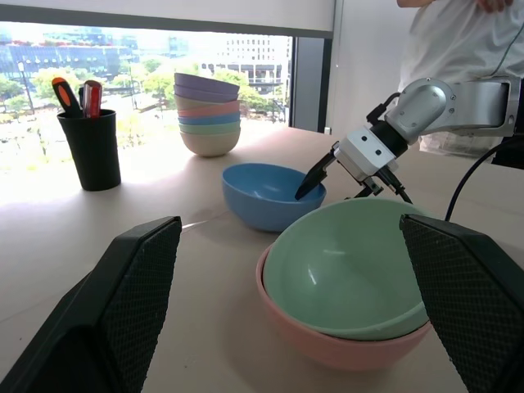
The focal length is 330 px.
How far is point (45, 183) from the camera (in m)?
0.537
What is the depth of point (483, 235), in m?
0.073
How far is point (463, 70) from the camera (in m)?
0.899
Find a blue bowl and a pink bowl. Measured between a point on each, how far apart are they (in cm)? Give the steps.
Blue bowl: at (268, 192), depth ≈ 45.7 cm
Pink bowl: at (232, 106), depth ≈ 63.1 cm
Gap in the image plane ≈ 18.1 cm
Depth gap = 63.1 − 45.7 = 17.4 cm
Straight-line distance = √(gap in the image plane² + depth gap²) = √(18.1² + 17.4²) = 25.1 cm
